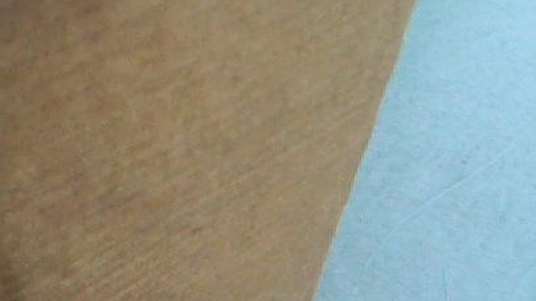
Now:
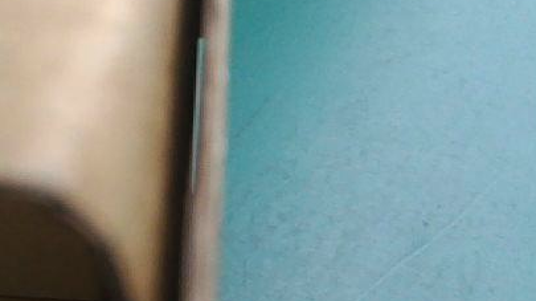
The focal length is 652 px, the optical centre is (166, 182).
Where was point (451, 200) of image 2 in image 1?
[489, 144]
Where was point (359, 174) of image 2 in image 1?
[406, 117]
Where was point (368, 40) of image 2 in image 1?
[418, 3]
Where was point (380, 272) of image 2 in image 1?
[422, 200]
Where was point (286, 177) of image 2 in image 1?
hidden
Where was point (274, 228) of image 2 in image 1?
hidden
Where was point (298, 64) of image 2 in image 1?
hidden
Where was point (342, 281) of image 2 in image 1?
[387, 206]
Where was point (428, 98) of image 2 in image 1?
[471, 56]
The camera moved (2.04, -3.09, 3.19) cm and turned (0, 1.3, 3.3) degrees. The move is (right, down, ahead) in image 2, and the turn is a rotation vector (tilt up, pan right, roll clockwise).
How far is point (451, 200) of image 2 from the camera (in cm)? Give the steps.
Same point in image 1: (489, 144)
Lens distortion: small
With the camera's turn undone = (489, 144) rotated by (0, -1.3, -3.3) degrees = (468, 127)
Parallax in y = 127 - 200 = -73 px
Pixels from centre = 127 - 182 = -55 px
Depth = (focal length * move down - pixels from centre * move ahead) / parallax = (652 * (-3.09) - (-55) * 3.19) / (-73) = (-2014.68 - (-175.45)) / (-73) = -1839.23 / (-73) = 25.2 cm
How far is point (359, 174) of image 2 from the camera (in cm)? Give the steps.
Same point in image 1: (406, 117)
Lens distortion: small
With the camera's turn undone = (406, 117) rotated by (0, -1.3, -3.3) degrees = (385, 104)
Parallax in y = 104 - 174 = -70 px
Pixels from centre = 104 - 182 = -78 px
Depth = (focal length * move down - pixels from centre * move ahead) / parallax = (652 * (-3.09) - (-78) * 3.19) / (-70) = (-2014.68 - (-248.82)) / (-70) = -1765.86 / (-70) = 25.2 cm
